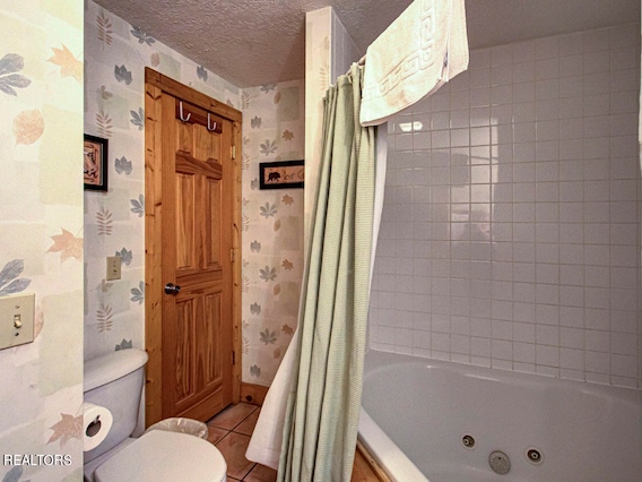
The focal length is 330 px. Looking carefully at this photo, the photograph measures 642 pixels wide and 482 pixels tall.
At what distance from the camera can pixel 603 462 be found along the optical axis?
1439 mm

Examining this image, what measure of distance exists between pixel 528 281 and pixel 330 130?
1356mm

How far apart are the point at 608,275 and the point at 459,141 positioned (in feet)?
3.40

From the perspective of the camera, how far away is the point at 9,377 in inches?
27.9

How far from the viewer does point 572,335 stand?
5.51ft

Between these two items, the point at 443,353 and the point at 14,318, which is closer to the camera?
the point at 14,318

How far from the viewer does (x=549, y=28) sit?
164 centimetres

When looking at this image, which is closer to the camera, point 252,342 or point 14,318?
point 14,318

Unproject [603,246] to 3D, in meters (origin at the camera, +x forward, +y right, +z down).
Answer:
(1.63, 1.44, 0.03)

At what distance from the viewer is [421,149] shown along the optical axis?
200cm

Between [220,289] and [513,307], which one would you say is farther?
[220,289]

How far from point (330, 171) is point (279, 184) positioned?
1.09 m

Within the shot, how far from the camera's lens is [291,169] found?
2.32 metres

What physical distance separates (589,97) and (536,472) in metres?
1.89

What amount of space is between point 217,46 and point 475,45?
147 cm

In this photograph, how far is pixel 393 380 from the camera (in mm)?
1866

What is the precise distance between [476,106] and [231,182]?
1672 mm

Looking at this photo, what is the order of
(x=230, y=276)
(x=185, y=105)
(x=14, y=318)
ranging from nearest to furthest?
(x=14, y=318) → (x=185, y=105) → (x=230, y=276)

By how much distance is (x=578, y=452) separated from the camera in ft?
4.91

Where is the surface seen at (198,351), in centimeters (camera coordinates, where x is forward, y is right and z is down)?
(214, -79, 71)

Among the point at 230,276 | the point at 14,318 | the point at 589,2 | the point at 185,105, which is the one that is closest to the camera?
the point at 14,318

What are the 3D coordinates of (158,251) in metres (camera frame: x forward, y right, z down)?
(1.87, -0.90, 0.06)

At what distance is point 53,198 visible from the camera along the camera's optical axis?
781mm
